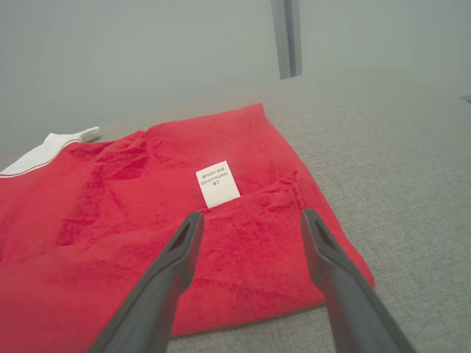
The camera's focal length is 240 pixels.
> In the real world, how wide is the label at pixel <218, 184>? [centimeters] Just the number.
2.4
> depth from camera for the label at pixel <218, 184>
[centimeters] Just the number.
17.5
